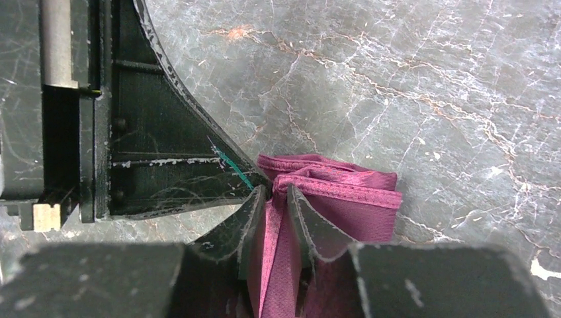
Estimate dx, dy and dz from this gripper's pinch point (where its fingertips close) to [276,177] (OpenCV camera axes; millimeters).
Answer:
(0, -7, 5)

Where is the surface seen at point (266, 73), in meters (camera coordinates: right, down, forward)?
(-0.009, -0.061, 0.204)

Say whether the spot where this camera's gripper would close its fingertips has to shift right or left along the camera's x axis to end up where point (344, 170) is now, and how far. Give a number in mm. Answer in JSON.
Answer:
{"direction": "right", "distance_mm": 37}

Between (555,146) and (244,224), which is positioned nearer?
(244,224)

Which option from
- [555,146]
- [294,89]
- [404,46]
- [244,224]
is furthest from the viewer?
[294,89]

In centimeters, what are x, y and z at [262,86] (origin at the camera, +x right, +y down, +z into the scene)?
(-1.1, -5.2, 20.3)

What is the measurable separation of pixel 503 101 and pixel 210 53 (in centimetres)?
19.9

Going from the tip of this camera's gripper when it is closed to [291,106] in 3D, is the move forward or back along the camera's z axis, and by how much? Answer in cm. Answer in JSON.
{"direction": "forward", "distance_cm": 4.1}

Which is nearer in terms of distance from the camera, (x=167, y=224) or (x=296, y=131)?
(x=296, y=131)

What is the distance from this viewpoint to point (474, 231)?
136mm

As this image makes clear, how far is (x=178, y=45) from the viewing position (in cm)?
24.8

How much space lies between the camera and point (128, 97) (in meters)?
0.11

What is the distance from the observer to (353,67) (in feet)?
0.58

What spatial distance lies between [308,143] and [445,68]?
86mm

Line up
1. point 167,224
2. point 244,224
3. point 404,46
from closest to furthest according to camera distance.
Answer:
point 244,224 → point 404,46 → point 167,224

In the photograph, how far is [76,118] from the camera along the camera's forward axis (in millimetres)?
102

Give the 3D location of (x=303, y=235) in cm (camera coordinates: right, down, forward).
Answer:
(0.7, 2.2, 8.4)

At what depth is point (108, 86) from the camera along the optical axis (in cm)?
10.0

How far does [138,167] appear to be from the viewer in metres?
0.12

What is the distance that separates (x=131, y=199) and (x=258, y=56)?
136 millimetres

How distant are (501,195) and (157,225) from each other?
0.22m

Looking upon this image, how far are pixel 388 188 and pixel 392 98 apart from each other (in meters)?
0.05

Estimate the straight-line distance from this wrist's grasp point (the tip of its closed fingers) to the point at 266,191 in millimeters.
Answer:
5

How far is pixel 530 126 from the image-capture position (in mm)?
135

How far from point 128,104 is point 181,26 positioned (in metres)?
0.17

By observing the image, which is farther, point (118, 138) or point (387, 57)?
point (387, 57)

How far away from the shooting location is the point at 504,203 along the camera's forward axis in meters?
0.13
